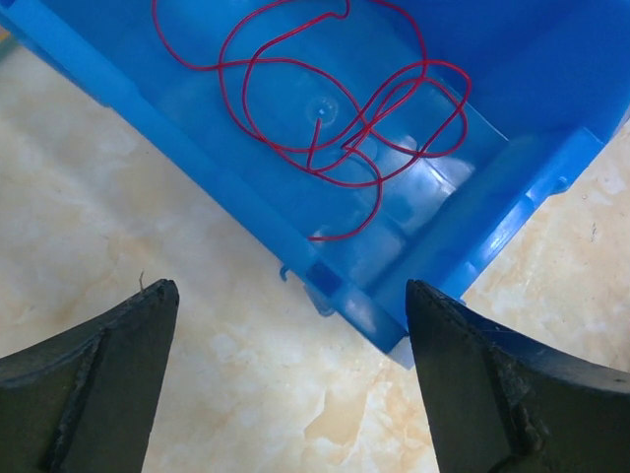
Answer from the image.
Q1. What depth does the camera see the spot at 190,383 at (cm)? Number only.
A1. 24.2

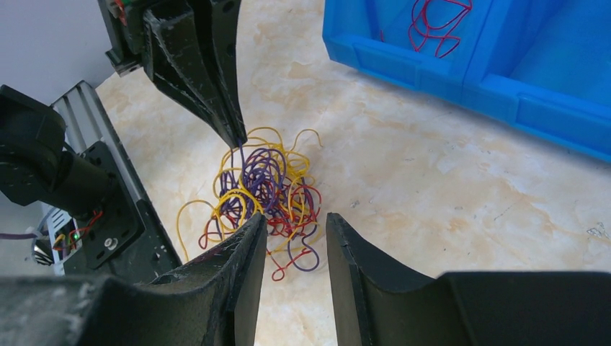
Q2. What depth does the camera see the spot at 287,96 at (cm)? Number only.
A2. 37.9

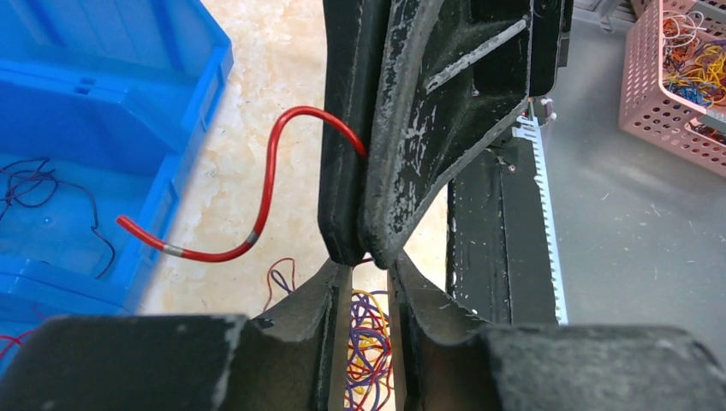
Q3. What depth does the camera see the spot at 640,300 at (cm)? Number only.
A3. 41.9

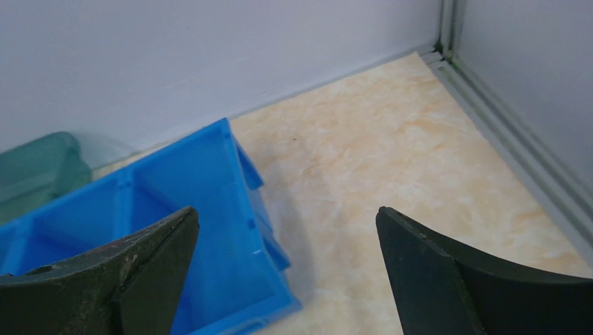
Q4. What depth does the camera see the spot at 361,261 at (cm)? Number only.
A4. 35.1

